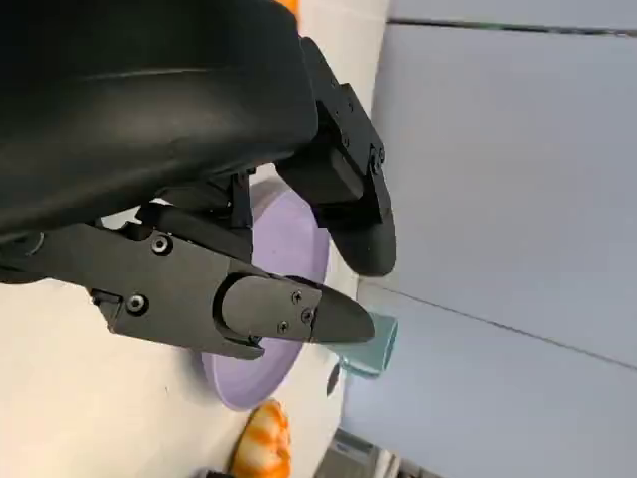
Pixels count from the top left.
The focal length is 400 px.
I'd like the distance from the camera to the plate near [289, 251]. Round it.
Roughly 15 inches
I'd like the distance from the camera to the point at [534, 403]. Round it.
Roughly 24 inches
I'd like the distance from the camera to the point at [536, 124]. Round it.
Roughly 19 inches
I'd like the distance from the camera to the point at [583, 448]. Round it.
Roughly 23 inches
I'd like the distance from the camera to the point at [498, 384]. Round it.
Roughly 25 inches
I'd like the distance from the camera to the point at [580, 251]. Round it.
Roughly 20 inches
